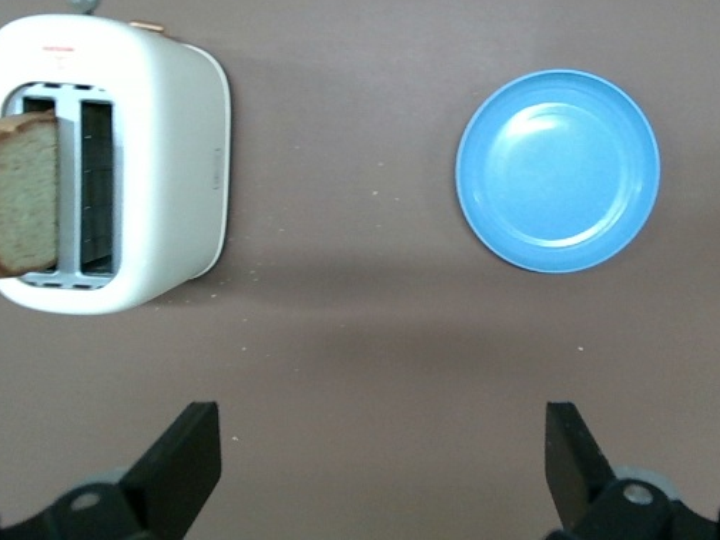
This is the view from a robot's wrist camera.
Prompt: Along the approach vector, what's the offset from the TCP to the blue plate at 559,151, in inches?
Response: 15.5 inches

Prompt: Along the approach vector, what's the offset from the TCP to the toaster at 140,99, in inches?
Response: 9.4 inches

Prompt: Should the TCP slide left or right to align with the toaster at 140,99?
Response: left

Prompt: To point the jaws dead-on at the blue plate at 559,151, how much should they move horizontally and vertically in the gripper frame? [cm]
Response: 14.9 centimetres right / 8.0 centimetres up

